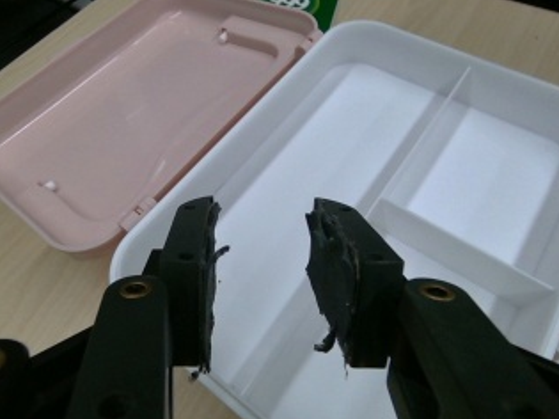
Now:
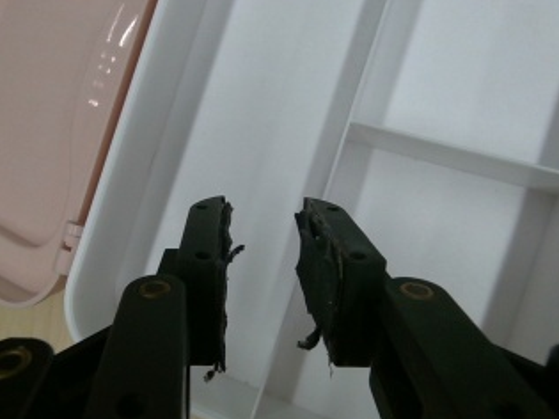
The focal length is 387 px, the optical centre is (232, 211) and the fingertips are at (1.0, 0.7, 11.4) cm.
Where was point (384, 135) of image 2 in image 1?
[402, 218]
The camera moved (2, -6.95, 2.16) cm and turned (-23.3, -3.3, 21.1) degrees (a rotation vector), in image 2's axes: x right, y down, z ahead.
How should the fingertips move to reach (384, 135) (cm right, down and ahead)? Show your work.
Same point in image 1: (402, 218)
Lens distortion: small
Corrected for the turn = (402, 218) rotated by (23.3, 3.3, -21.1) degrees = (409, -25)
Shift in y = -25 - 135 = -160 px
Pixels from centre = -25 - 211 = -236 px
Depth = (focal length · move down - pixels from centre · move ahead) / shift = (387 · (-6.95) - (-236) · 2.16) / (-160) = (-2689.65 - (-509.76)) / (-160) = -2179.89 / (-160) = 13.6 cm
Right of the camera = (x - centre x) · depth / focal length = (384 - 232) · 13.6 / 387 = 5.3 cm
Down from the camera = (y - centre y) · depth / focal length = (135 - 211) · 13.6 / 387 = -2.7 cm
Offset = (right, down, depth) - fingertips = (5.3, -2.7, 13.6) - (1.0, 0.7, 11.4) = (4.3, -3.4, 2.2) cm
Is that point where the fingertips would close? no
